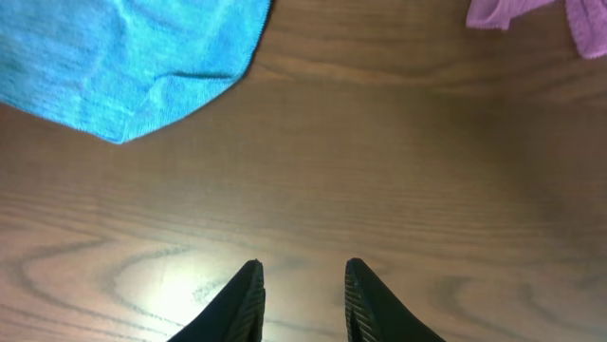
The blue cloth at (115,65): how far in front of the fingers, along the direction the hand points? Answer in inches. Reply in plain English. Along the gripper's pointing direction, the blue cloth lies ahead of the fingertips by 10.3 inches.
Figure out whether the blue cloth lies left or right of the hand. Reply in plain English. The lateral correction needed for the blue cloth is to the left.
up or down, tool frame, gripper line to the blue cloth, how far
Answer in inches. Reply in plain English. In the end effector frame, the vertical misalignment between the approach axis and the blue cloth is 1.5 inches up.
